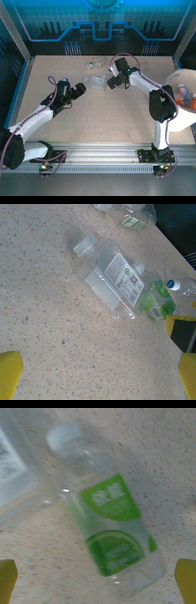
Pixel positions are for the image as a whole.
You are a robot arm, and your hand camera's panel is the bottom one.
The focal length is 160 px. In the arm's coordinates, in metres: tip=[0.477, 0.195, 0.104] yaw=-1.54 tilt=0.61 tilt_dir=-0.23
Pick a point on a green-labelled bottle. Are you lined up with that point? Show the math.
Green-labelled bottle: pixel (113, 526)
Spot straight below the gripper: (81, 548)
Gap right in the image ≈ 0.020 m
Gap up in the image ≈ 0.023 m
Image right, in the arm's axes = (cos(yaw), sin(yaw)) = (cos(-1.54), sin(-1.54)) = (0.031, -1.000)
Image up, in the arm's axes = (-sin(yaw), cos(yaw)) = (1.000, 0.031)
Move = gap right × image right + gap up × image up = 0.020 × (0.031, -1.000) + 0.023 × (1.000, 0.031) = (0.024, -0.019) m
Goal = tip + move = (0.477, 0.195) + (0.024, -0.019) = (0.501, 0.176) m
Length of the move = √(0.024² + (-0.019)²) = 0.031 m
Lined up (within 0.02 m)? 0.031 ≥ 0.02, so no
